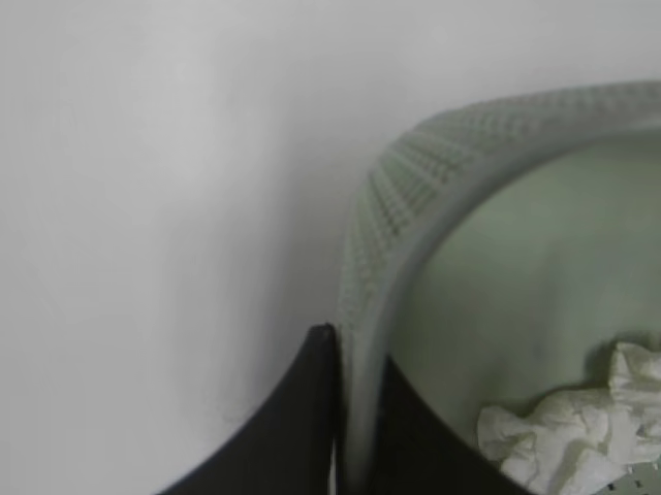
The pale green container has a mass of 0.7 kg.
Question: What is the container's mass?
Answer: 0.7 kg

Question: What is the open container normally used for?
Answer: It is normally used for holding things, such as waste or small items.

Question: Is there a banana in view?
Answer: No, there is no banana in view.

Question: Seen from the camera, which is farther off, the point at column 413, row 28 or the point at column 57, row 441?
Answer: The point at column 57, row 441

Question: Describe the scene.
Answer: A pale green, open container with a ribbed outer side and a smooth rim fills the right of the view, with crumpled whitish paper or tissue inside it. Dark gripper fingers reach in from the bottom edge, one on each side of the rim. The background is a plain, pale surface.

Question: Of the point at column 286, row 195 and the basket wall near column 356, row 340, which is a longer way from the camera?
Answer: The point at column 286, row 195

